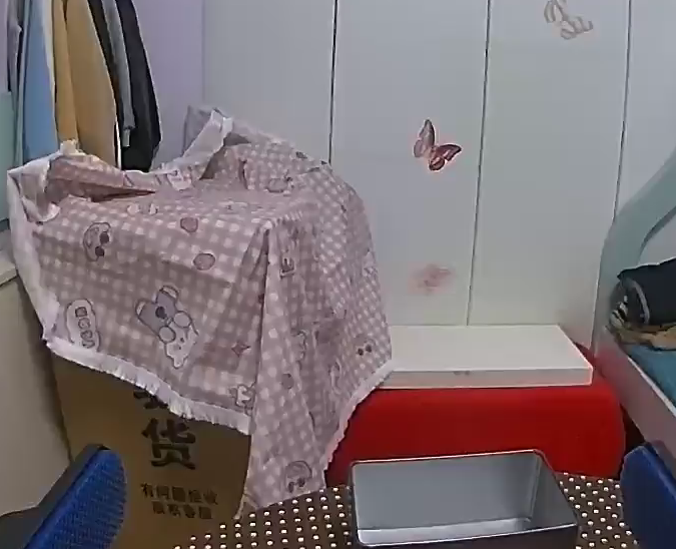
3D dist point (359, 110) to the pink checked cloth at (206, 287): 0.86 m.
the red stool at (477, 417) observed depth: 1.42 m.
viewer distance to the pink checked cloth at (206, 287): 0.92 m.
